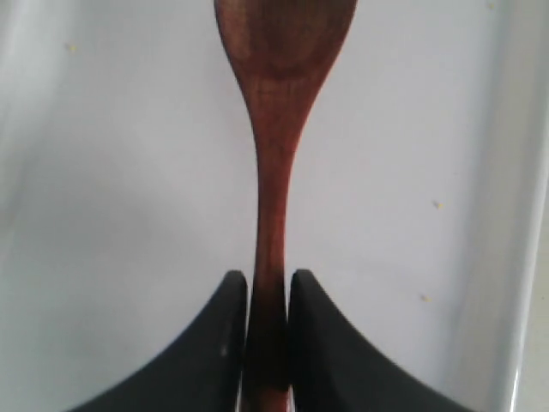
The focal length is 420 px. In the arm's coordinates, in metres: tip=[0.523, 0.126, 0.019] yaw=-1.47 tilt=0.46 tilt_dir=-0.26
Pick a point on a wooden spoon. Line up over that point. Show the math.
Wooden spoon: at (283, 43)
Spot straight below the gripper: (271, 301)
Error right in the image ≈ -0.004 m
Error up in the image ≈ 0.065 m
Image right, in the arm's axes = (cos(yaw), sin(yaw)) = (cos(-1.47), sin(-1.47)) = (0.101, -0.995)
Image up, in the arm's axes = (-sin(yaw), cos(yaw)) = (0.995, 0.101)
Move = error right × image right + error up × image up = -0.004 × (0.101, -0.995) + 0.065 × (0.995, 0.101) = (0.064, 0.011) m
Target = tip + move = (0.523, 0.126) + (0.064, 0.011) = (0.587, 0.137) m
Distance to move = √(0.064² + 0.011²) = 0.065 m
Lined up to begin with (within 0.02 m)? 0.065 ≥ 0.02, so no
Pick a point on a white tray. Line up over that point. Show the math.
White tray: at (129, 195)
Spot straight below the gripper: (271, 301)
Error right in the image ≈ -0.043 m
Error up in the image ≈ 0.030 m
Image right, in the arm's axes = (cos(yaw), sin(yaw)) = (cos(-1.47), sin(-1.47)) = (0.101, -0.995)
Image up, in the arm's axes = (-sin(yaw), cos(yaw)) = (0.995, 0.101)
Move = error right × image right + error up × image up = -0.043 × (0.101, -0.995) + 0.030 × (0.995, 0.101) = (0.026, 0.046) m
Target = tip + move = (0.523, 0.126) + (0.026, 0.046) = (0.549, 0.172) m
Distance to move = √(0.026² + 0.046²) = 0.053 m
Lined up to begin with (within 0.02 m)? 0.053 ≥ 0.02, so no
